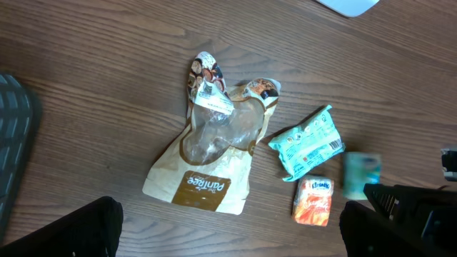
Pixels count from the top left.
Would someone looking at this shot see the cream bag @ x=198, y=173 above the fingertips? yes
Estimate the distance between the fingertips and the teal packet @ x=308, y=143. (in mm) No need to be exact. roughly 284 millimetres
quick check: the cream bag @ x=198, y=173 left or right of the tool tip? left
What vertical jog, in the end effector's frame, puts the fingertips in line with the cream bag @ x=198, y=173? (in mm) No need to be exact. 119 millimetres down
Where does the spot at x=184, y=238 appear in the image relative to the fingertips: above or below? below
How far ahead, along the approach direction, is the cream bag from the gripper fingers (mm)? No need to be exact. roughly 184 millimetres
